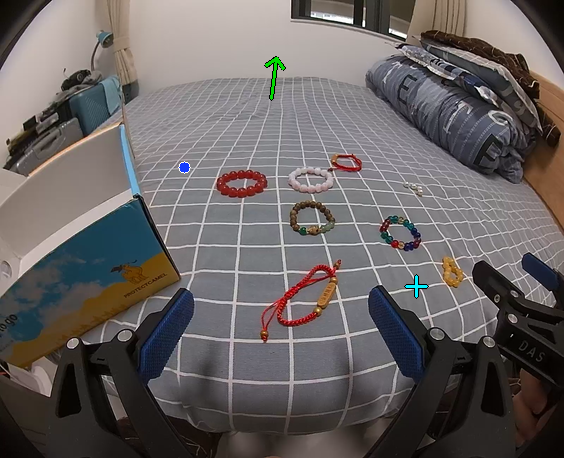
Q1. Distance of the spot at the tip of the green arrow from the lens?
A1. approximately 91.7 cm

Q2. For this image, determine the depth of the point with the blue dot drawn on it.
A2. approximately 36.9 cm

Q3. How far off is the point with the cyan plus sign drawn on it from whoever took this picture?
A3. approximately 20.4 cm

